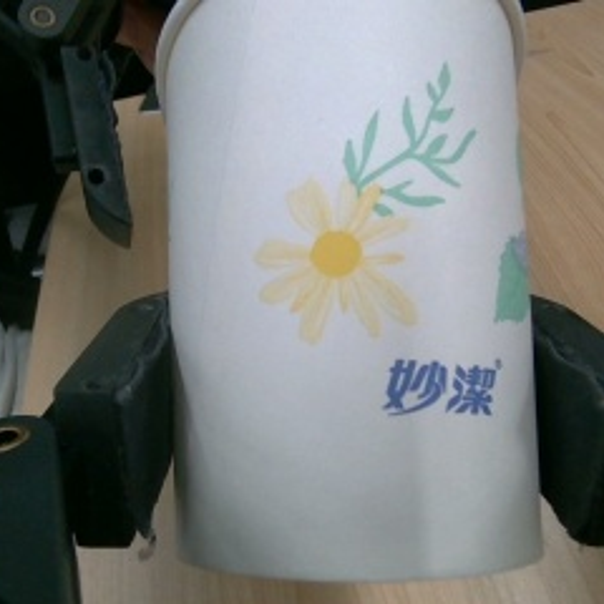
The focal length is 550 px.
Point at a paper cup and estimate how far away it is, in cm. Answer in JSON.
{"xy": [358, 476], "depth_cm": 7.1}
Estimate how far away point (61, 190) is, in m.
0.390
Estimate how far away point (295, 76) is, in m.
0.075
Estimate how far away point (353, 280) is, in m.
0.073
